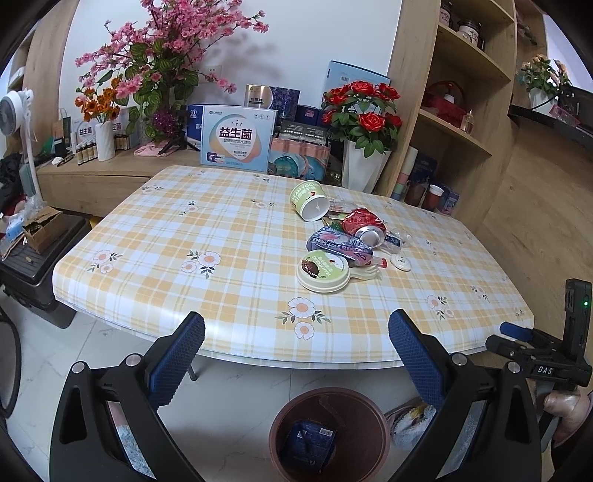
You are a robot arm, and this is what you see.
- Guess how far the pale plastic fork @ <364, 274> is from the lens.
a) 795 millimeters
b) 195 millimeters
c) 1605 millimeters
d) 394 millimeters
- d) 394 millimeters
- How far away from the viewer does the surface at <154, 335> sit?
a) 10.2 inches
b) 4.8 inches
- a) 10.2 inches
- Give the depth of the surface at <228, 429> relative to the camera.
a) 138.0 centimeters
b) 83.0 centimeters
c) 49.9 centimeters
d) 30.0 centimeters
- c) 49.9 centimeters
